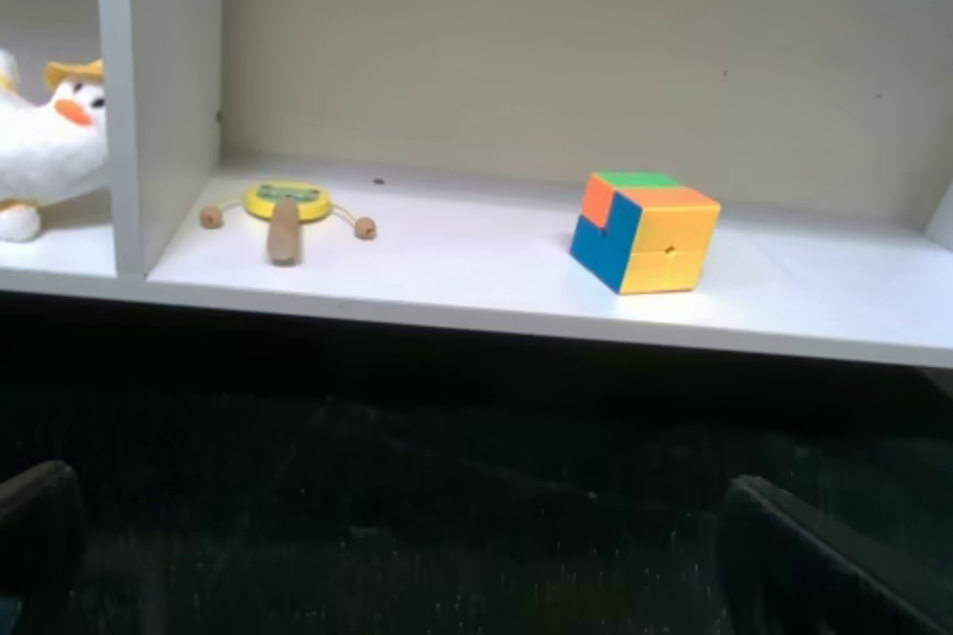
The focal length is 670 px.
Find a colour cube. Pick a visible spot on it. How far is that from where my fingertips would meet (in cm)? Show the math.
Where the fingertips would meet: at (402, 480), depth ≈ 9.9 cm
Colour cube: at (643, 230), depth ≈ 35.0 cm
Ahead = object depth − fingertip depth = 35.0 − 9.9 = 25.1 cm
Right of the fingertips ≈ 12.8 cm
Down from the fingertips ≈ -5.5 cm
Distance = √(ahead² + right² + down²) = √(25.1² + 12.8² + (-5.5)²) = 28.7 cm
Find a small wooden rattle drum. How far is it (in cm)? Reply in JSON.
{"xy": [284, 220], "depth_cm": 38.5}
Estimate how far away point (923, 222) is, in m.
0.576
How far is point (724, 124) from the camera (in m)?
0.532
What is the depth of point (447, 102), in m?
0.518
